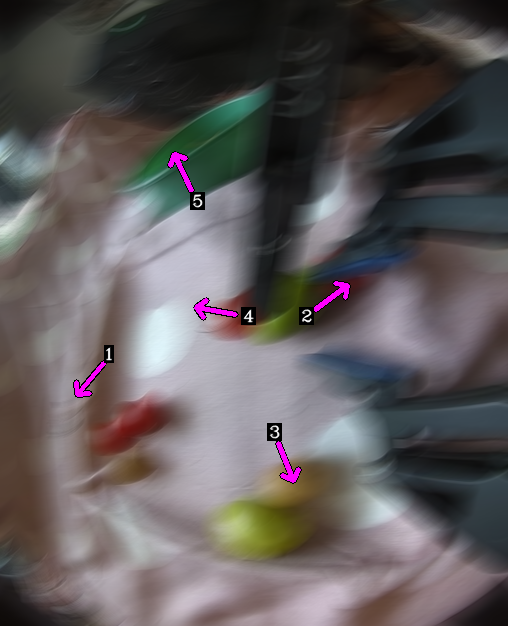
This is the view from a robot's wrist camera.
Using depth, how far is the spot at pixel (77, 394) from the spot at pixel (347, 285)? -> Roughly 26.2 centimeters
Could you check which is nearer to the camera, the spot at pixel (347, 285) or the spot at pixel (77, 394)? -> The spot at pixel (347, 285)
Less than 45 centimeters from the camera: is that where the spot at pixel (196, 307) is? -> Yes
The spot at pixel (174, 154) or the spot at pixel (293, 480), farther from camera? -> The spot at pixel (174, 154)
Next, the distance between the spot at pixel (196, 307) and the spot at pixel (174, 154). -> Roughly 27.0 centimeters
